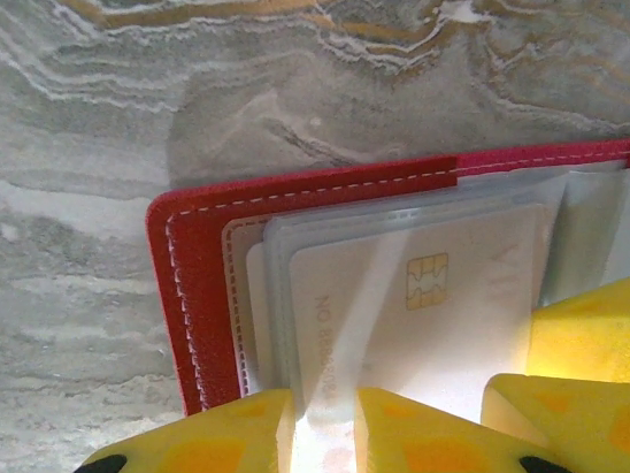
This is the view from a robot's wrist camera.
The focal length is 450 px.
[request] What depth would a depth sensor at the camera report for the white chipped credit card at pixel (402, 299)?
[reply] Approximately 3 inches
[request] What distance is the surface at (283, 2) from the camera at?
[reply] Approximately 3 inches
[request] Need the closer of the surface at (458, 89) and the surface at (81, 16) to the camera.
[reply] The surface at (81, 16)
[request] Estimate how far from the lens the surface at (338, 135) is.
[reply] Approximately 3 inches
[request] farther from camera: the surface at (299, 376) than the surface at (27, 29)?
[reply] Yep
